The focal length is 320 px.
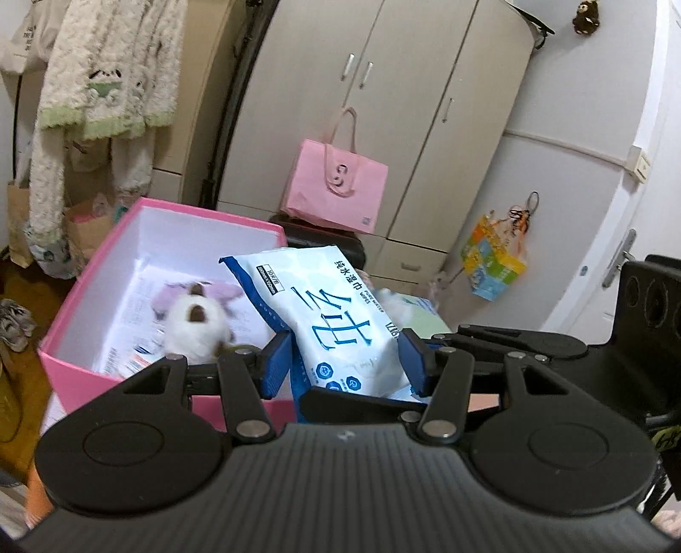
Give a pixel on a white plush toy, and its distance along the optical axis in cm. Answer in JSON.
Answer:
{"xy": [196, 323], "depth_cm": 27.7}

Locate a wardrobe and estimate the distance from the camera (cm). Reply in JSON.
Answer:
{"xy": [383, 106], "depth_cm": 105.1}

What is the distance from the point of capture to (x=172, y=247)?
40.2 cm

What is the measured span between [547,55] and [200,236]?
150.1 centimetres

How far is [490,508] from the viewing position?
0.117 ft

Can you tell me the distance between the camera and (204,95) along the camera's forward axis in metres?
0.996

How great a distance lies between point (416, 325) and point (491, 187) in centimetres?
99.7

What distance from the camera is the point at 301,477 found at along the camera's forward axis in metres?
0.045

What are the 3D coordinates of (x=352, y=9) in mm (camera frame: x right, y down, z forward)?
(29, -871, 839)

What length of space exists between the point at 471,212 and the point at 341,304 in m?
1.363

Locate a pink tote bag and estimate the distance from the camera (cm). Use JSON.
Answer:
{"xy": [336, 187], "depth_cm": 105.1}

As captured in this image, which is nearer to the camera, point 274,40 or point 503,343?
point 503,343

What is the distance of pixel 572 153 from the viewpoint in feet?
2.760

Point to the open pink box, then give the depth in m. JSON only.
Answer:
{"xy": [85, 323], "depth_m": 0.210}

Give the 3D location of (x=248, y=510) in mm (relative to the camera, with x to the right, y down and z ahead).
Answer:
(-15, 39, 37)

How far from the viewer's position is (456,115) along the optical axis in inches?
43.96

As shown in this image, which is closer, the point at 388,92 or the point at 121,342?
the point at 121,342

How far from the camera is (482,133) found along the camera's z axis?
3.859 ft

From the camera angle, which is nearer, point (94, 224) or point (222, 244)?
point (222, 244)

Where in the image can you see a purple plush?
(170, 298)

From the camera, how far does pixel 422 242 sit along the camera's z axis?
54.92 inches

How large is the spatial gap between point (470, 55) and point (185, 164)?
120.9 centimetres
